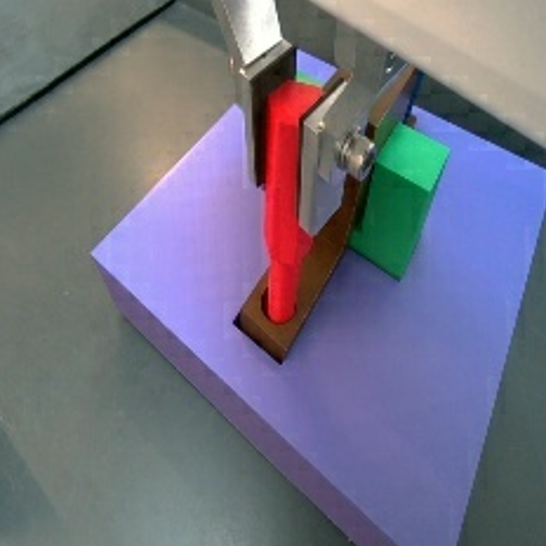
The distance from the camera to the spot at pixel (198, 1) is 46.9 centimetres.
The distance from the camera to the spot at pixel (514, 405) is 24.1 centimetres.
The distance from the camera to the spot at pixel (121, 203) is 32.4 centimetres.
